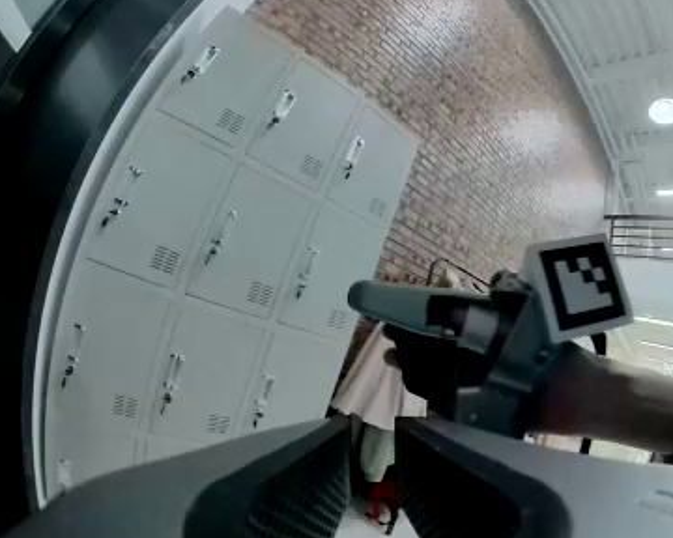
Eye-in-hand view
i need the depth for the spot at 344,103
Roughly 0.97 metres.
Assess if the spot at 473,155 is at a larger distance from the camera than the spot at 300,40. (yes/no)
yes
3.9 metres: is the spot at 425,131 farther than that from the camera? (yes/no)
no
